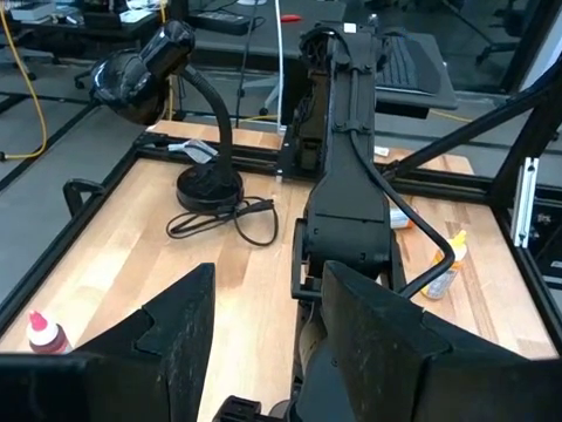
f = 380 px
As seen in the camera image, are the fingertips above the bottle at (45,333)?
Yes.
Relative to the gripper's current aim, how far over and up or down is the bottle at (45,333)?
Jog 213 mm to the left and 196 mm down.
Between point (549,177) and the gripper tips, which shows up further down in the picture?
The gripper tips are further down in the picture.
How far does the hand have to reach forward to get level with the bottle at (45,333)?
Close to 231 mm.
